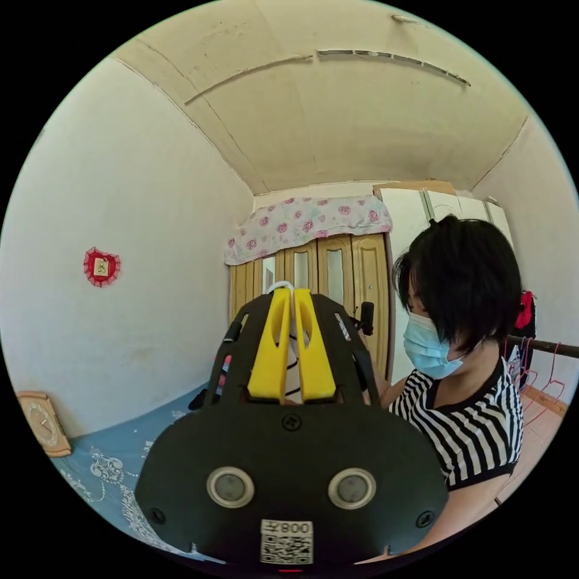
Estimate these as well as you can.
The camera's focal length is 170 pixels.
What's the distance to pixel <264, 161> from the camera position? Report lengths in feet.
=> Relative to the camera, pixel <264, 161> sits at a depth of 7.1 feet.
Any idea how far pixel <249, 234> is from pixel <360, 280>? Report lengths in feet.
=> Between pixel <249, 234> and pixel <360, 280>, the distance is 5.3 feet.
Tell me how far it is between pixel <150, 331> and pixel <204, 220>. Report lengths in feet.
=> distance from pixel <150, 331> to pixel <204, 220> is roughly 4.8 feet
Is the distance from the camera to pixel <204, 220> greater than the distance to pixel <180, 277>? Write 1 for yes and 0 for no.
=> 1
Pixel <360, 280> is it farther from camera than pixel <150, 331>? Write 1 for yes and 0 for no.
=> 1
